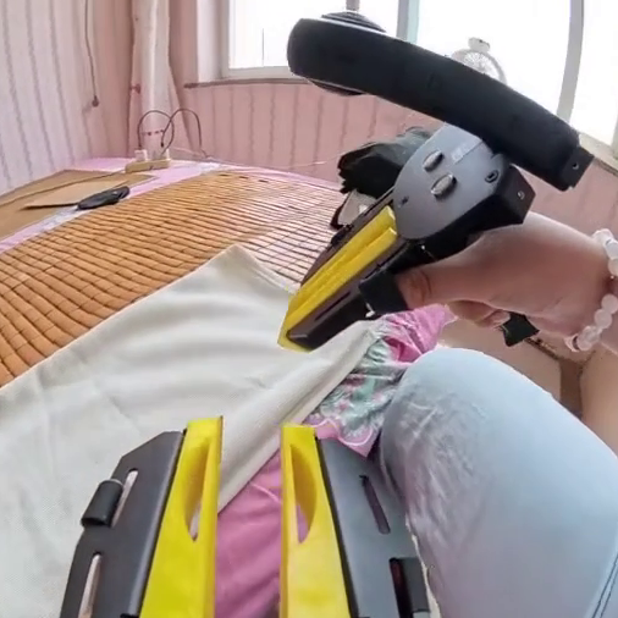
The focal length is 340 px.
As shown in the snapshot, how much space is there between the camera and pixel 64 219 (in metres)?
0.952

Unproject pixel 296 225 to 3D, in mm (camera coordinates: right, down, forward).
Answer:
(-29, -218, 907)

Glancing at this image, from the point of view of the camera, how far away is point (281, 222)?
90.8 cm

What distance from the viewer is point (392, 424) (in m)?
0.431

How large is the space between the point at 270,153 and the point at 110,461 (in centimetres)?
205.2

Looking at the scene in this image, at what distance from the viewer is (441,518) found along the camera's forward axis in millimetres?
304

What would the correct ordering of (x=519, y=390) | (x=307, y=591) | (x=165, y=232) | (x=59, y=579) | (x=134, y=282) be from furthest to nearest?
1. (x=165, y=232)
2. (x=134, y=282)
3. (x=519, y=390)
4. (x=59, y=579)
5. (x=307, y=591)

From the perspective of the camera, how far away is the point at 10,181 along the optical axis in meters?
1.498

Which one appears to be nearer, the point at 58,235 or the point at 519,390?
the point at 519,390

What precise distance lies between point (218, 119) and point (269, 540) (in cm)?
234.0

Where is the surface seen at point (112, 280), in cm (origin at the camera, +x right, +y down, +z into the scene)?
(-37.2, -7.5, 61.0)

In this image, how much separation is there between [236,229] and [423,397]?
0.618m

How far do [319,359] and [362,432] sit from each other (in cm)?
11.0

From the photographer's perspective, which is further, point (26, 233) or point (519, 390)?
point (26, 233)

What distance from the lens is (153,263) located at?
67.6cm

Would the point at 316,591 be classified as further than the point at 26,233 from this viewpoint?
No

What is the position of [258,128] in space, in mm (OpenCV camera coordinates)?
(-258, -1094, 1980)

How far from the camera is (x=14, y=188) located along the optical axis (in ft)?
5.021

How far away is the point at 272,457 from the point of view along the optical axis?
0.339m

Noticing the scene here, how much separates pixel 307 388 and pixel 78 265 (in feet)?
1.954

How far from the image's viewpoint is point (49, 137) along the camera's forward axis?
162.4 cm

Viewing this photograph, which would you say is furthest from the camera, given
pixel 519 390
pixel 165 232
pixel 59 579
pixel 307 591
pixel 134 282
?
pixel 165 232
